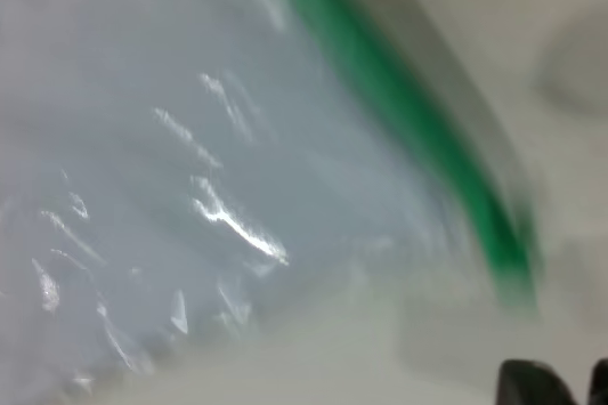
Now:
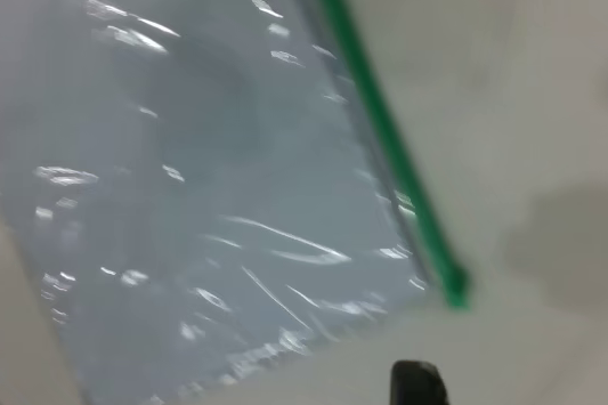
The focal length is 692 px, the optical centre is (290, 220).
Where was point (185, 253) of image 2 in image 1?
[30, 134]
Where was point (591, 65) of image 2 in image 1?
out of view
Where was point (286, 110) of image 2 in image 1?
out of view
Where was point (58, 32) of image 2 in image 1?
out of view
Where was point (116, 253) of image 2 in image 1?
out of view
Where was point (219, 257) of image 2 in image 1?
[87, 134]
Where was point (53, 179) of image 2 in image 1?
out of view
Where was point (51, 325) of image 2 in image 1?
out of view
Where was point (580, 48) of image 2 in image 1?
out of view
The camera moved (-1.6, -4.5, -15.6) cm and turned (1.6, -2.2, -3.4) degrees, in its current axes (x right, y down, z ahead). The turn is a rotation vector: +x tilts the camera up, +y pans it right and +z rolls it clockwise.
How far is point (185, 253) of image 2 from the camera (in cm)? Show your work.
In image 1: (30, 134)
Lens distortion: small
Without the rotation = (30, 134) rotated by (-1.6, 2.2, 3.4) degrees = (66, 140)
Parallax in x = 66 - 185 = -119 px
Pixels from centre = 66 - 290 = -224 px
Depth = (focal length * move right - pixels from centre * move ahead) / parallax = (692 * (-1.6) - (-224) * (-15.6)) / (-119) = (-1107.2 - 3494.4) / (-119) = -4601.6 / (-119) = 38.7 cm
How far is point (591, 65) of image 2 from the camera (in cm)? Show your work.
In image 1: out of view, so can't triangulate
Depth ≈ 30.5 cm
